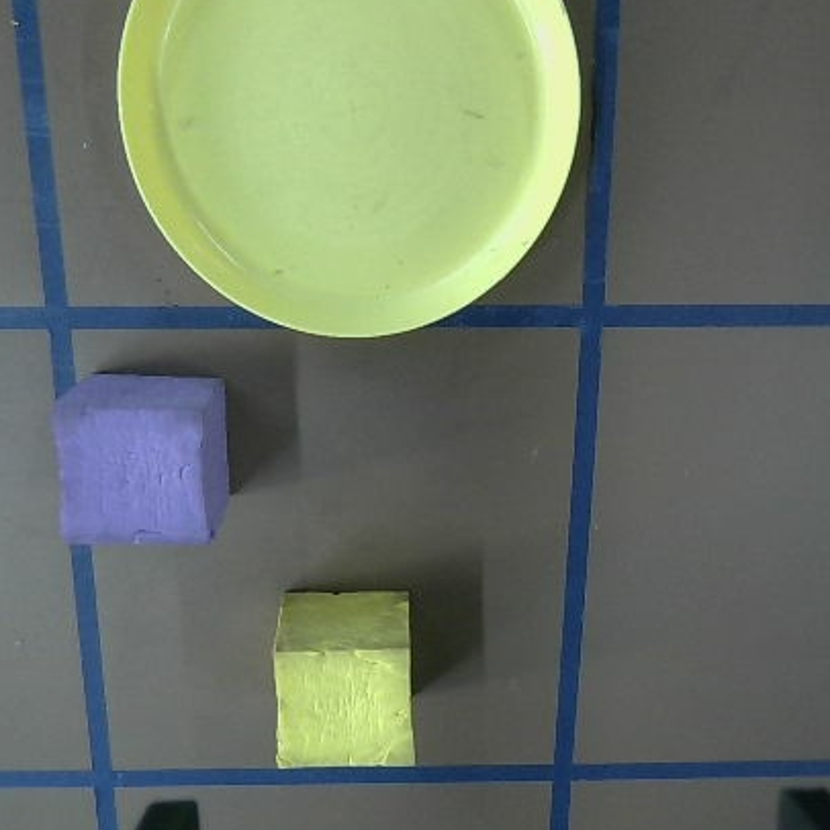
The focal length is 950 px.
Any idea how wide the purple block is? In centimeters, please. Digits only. 6.8
